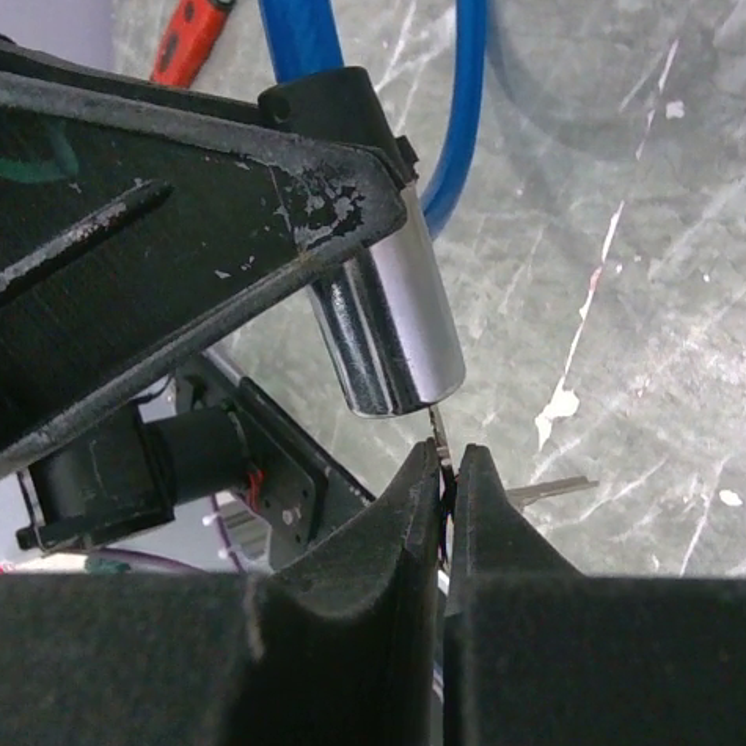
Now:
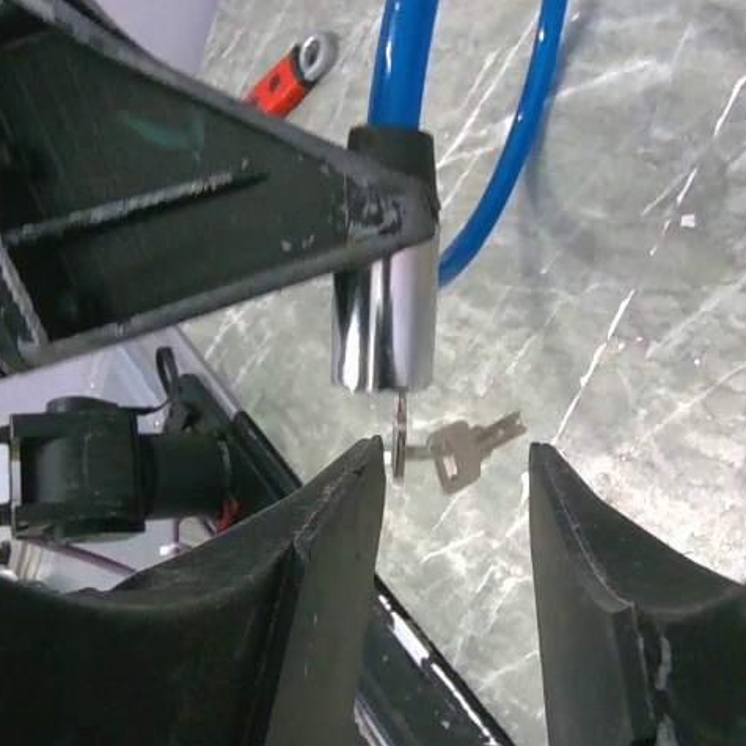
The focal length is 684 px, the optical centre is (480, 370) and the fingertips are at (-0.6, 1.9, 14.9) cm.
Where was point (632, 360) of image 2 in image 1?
[633, 283]
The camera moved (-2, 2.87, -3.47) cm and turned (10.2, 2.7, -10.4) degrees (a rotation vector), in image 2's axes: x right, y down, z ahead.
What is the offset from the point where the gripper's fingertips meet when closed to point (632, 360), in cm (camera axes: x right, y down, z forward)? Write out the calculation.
Same point in image 1: (633, 283)
Lens distortion: small
Without the rotation = (633, 283) rotated by (-10.2, -2.7, 10.4) degrees = (601, 431)
Parallax in y = 431 - 360 = 71 px
Pixels from centre = 431 - 370 = 61 px
Depth = (focal length * move down - pixels from centre * move ahead) / parallax = (684 * 2.87 - 61 * (-3.47)) / 71 = (1963.08 - (-211.67)) / 71 = 2174.75 / 71 = 30.6 cm
Right of the camera = (x - centre x) * depth / focal length = (632 - 480) * 30.6 / 684 = 6.8 cm
Down from the camera = (y - centre y) * depth / focal length = (360 - 370) * 30.6 / 684 = -0.4 cm
From the fingertips = (right, down, depth) - fingertips = (6.8, -0.4, 30.6) - (-0.6, 1.9, 14.9) = (7.4, -2.3, 15.7) cm
Between the fingers? no
